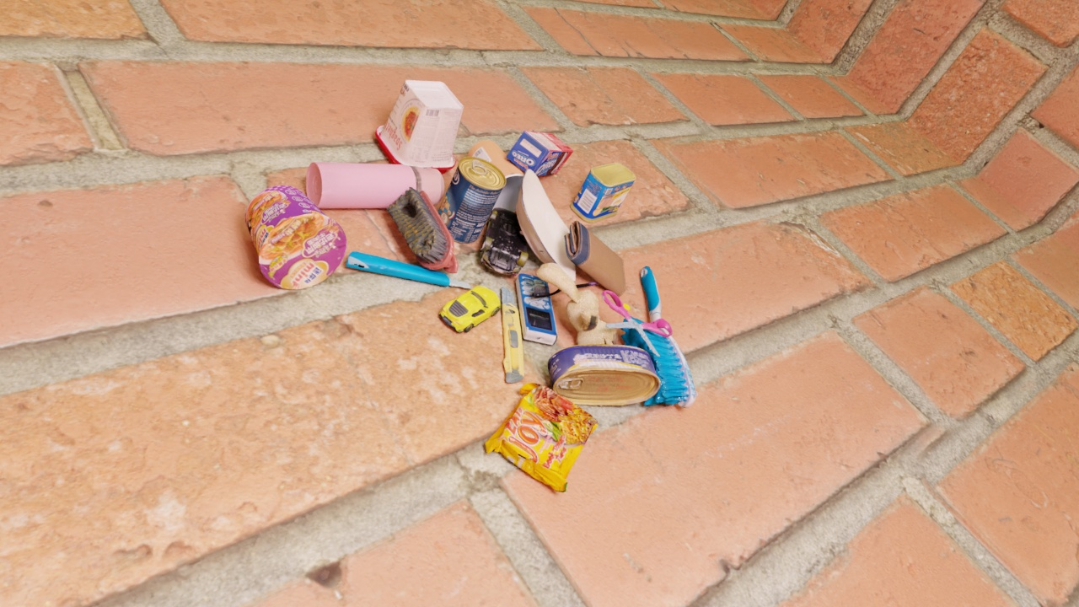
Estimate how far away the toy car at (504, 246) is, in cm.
118.8
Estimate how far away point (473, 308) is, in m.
1.045
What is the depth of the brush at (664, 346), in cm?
117.3
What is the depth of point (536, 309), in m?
1.103
